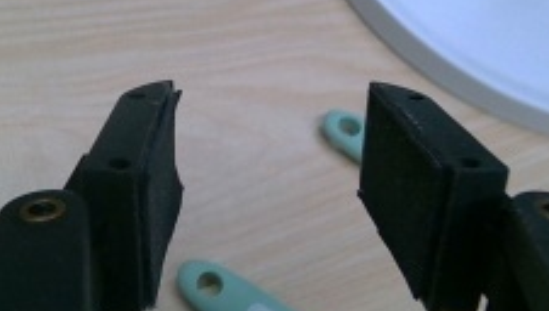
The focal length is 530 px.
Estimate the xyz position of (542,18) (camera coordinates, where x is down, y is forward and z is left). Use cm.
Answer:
(-6.2, 24.3, -12.1)

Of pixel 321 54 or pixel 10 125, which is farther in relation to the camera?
pixel 321 54

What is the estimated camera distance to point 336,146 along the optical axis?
185 mm

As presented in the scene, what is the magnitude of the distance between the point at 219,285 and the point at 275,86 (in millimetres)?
78

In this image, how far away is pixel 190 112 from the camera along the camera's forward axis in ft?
0.58

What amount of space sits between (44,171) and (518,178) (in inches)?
6.61

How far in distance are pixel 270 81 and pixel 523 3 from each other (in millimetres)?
132

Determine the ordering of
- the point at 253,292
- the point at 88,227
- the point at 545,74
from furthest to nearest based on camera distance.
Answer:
the point at 545,74, the point at 253,292, the point at 88,227

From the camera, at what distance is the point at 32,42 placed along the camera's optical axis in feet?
0.57

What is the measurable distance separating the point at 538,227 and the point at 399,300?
10.0 centimetres

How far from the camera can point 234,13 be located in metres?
0.21

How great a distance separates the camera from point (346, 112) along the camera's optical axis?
0.615 feet

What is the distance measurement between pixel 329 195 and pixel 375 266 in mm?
26

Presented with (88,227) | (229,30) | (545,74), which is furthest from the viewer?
(545,74)

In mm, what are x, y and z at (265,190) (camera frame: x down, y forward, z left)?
(11, 172, 3)

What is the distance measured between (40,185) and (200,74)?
0.221ft

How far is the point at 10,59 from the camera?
0.17 m

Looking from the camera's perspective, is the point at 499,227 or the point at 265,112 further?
the point at 265,112

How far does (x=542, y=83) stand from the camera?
8.64 inches

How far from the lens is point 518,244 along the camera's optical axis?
7.4 centimetres

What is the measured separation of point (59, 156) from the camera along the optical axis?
15.7 centimetres

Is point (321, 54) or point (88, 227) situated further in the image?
point (321, 54)

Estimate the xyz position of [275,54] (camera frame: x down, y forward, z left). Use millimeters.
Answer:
(-39, 201, 0)
